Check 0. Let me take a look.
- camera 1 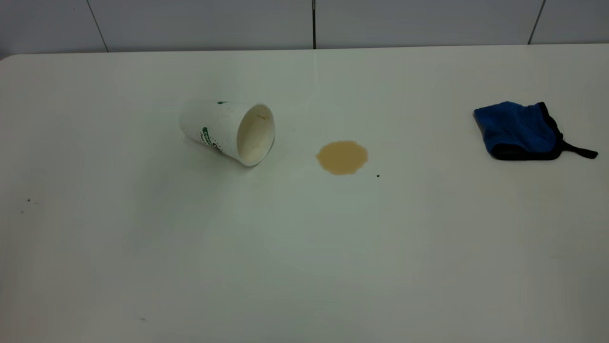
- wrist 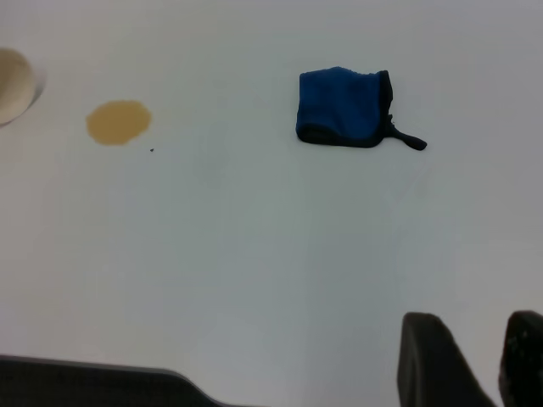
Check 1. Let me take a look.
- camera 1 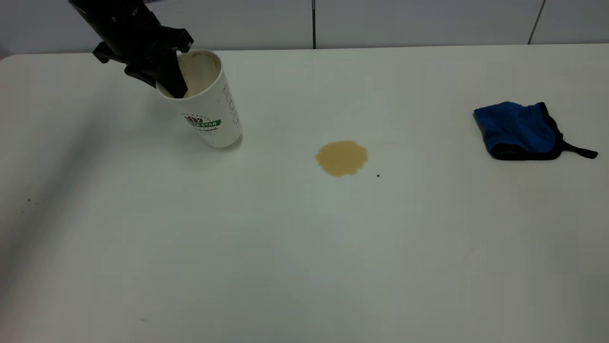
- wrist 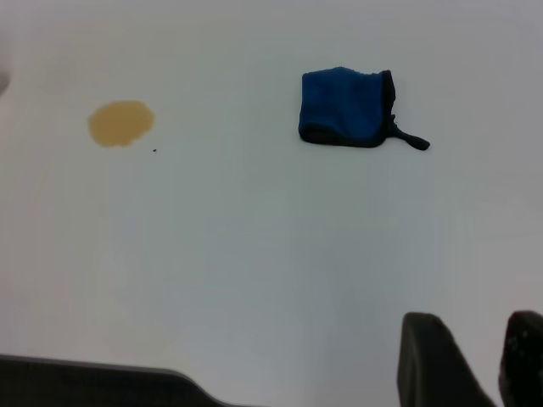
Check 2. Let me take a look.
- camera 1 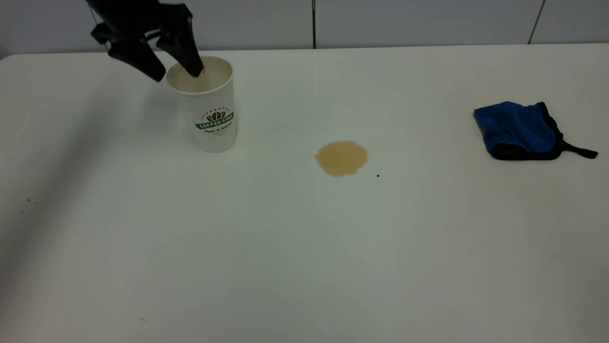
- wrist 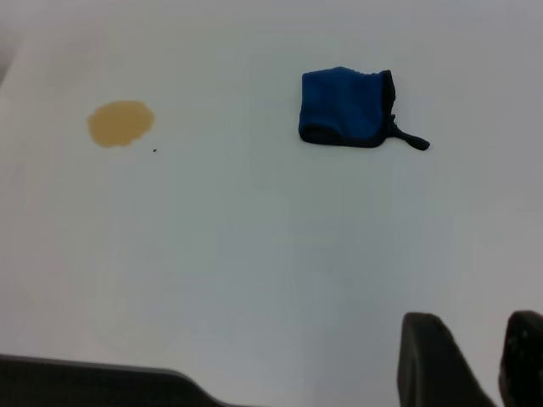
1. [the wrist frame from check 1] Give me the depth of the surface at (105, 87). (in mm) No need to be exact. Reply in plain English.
Around 649 mm.
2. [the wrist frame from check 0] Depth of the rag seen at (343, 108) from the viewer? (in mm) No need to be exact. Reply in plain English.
Around 612 mm.
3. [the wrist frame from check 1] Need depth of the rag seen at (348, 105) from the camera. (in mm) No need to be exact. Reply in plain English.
614 mm, roughly.
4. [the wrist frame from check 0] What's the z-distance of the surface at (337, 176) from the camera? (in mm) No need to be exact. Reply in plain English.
That's 579 mm.
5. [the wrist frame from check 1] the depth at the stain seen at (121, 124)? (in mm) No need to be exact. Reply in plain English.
619 mm or so.
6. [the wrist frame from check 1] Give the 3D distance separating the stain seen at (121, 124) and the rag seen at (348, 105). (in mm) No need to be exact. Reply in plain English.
Estimated: 271 mm.
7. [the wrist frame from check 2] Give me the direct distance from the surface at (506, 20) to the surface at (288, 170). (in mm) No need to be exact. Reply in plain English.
They're about 389 mm apart.
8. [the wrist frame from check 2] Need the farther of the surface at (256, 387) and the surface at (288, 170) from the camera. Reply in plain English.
The farther one is the surface at (288, 170).
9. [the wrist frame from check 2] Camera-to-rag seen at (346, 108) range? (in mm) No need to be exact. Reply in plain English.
About 612 mm from the camera.
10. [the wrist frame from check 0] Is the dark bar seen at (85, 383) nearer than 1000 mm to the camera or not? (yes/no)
Yes
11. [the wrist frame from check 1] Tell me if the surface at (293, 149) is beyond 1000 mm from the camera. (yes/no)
No
